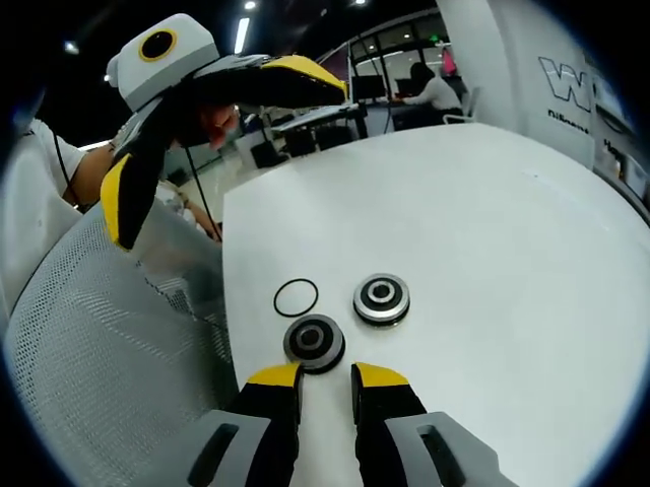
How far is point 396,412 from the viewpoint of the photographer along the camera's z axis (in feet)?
0.19

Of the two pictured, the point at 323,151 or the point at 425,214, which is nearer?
the point at 425,214

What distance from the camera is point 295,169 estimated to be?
48.6 cm

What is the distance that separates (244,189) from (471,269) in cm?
49.9

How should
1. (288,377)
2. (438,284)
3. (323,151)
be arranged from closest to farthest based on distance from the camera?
1. (288,377)
2. (438,284)
3. (323,151)

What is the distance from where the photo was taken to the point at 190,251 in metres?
0.25

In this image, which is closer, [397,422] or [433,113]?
[397,422]

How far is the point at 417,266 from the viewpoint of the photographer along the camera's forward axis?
18.7cm

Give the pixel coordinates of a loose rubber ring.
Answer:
(295, 298)

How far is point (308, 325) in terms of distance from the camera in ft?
0.48

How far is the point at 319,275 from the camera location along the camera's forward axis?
20.8 centimetres

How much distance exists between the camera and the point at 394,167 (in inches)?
14.54

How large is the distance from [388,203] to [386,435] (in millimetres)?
273

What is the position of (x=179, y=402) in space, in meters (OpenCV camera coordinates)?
(-0.119, 0.115, 0.111)

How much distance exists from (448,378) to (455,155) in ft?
1.51

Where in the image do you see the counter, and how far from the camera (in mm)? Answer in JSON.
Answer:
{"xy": [486, 232], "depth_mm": 195}

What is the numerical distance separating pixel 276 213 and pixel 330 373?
260 mm

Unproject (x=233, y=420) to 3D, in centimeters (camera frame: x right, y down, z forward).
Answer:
(-3.1, 5.4, 5.1)

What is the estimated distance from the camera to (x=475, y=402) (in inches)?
3.54
